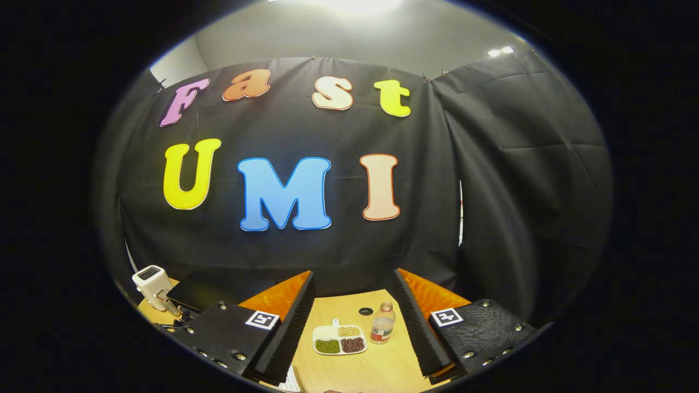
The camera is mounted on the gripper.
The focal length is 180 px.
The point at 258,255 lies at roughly 54 cm from the camera.
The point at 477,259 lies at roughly 55 cm from the camera.
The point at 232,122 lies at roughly 49 cm from the camera.
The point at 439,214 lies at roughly 67 cm from the camera.
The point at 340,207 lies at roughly 62 cm from the camera.
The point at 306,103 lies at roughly 58 cm from the camera.
